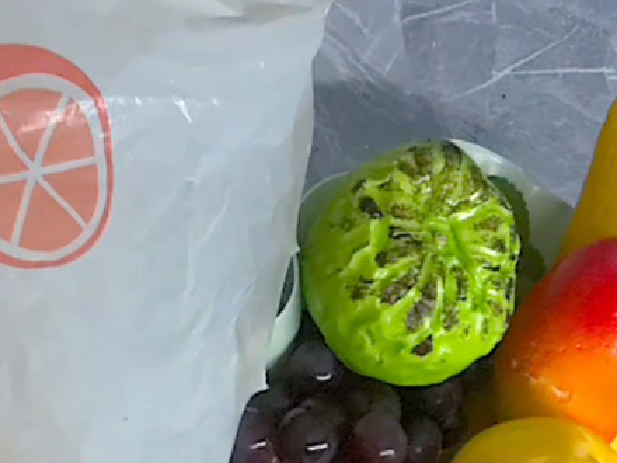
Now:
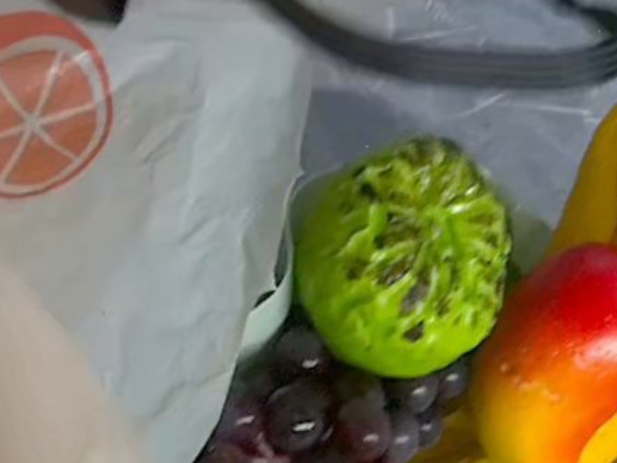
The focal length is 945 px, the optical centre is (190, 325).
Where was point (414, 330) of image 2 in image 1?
[423, 344]
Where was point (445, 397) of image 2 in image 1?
[464, 400]
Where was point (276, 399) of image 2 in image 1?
[290, 418]
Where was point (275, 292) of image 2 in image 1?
[284, 308]
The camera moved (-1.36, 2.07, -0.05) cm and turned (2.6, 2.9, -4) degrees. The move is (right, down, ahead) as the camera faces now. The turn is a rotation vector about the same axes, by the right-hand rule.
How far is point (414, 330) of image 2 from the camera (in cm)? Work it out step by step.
In image 1: (423, 344)
Lens distortion: small
Corrected for the turn = (423, 344) rotated by (-2.6, -2.9, 4) degrees = (370, 401)
Parallax in y = 401 - 330 = 71 px
Pixels from centre = 401 - 325 = 76 px
Depth = (focal length * move down - pixels from centre * move ahead) / parallax = (945 * 2.07 - 76 * (-0.05)) / 71 = (1956.15 - (-3.8)) / 71 = 1959.95 / 71 = 27.6 cm
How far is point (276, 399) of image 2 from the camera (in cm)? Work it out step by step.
In image 1: (290, 418)
Lens distortion: small, but non-square pixels can throw off triangulation
Depth: about 28.9 cm
